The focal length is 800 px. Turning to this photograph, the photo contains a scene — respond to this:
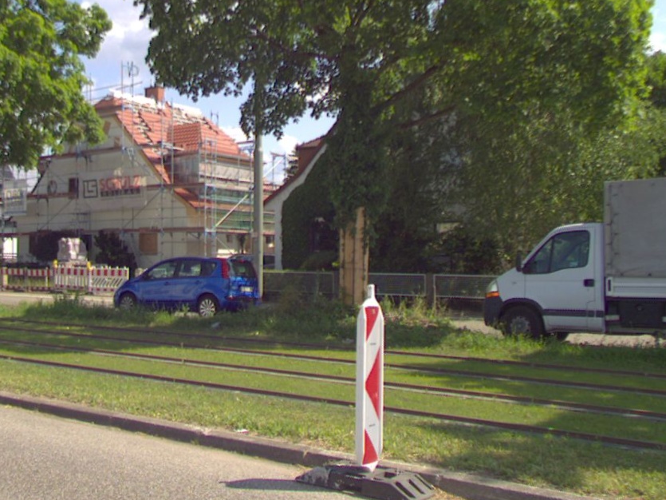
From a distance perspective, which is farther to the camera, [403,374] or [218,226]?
[218,226]

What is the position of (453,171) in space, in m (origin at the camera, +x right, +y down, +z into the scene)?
(3.46, -2.30, 25.16)

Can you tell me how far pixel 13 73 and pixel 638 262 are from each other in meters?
17.1

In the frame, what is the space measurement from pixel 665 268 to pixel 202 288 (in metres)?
9.50

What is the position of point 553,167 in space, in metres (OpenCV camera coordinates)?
(5.40, -2.06, 21.73)

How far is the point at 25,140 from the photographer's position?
32612mm

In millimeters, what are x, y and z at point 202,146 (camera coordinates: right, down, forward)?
(-6456, -4998, 39167)

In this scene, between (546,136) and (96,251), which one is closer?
(546,136)

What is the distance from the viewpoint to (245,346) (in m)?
14.0

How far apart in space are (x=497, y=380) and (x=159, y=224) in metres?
28.8

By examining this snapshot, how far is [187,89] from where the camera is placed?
62.6ft

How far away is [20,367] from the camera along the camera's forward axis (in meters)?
10.4

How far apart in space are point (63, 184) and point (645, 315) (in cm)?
3318

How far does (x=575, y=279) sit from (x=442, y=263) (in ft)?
52.1

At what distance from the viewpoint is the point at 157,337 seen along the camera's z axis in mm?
15217

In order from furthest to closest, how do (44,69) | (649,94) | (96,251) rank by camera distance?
(96,251), (44,69), (649,94)

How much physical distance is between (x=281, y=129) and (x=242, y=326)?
555 cm

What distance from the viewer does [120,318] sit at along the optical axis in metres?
17.8

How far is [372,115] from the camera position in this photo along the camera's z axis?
17.2 m

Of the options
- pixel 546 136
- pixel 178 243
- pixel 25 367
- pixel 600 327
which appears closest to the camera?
pixel 25 367

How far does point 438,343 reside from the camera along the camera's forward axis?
14.1 meters

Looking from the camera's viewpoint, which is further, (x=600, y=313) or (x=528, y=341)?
(x=600, y=313)

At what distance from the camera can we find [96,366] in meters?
10.7
